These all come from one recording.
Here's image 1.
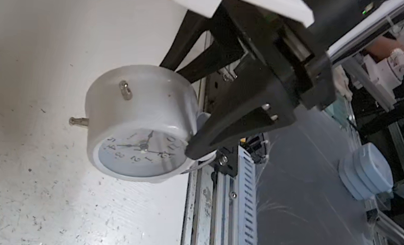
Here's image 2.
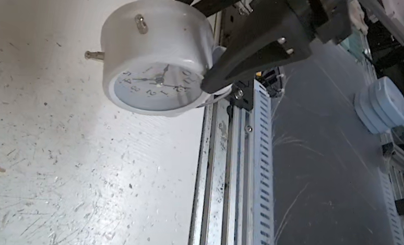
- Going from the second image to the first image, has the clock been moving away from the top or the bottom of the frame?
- the top
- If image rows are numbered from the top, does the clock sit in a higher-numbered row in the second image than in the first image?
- no
